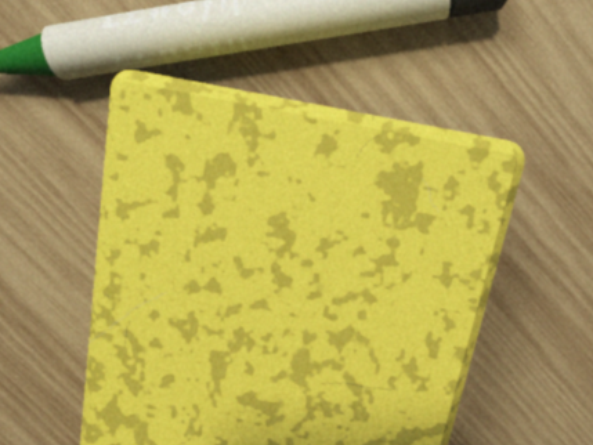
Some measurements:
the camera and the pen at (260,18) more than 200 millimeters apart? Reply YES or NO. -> NO
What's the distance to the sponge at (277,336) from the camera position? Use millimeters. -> 94 millimeters
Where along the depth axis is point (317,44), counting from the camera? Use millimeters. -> 117 millimeters
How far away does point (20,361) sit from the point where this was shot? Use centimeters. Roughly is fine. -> 14 centimeters
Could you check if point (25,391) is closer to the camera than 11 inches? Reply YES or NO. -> YES
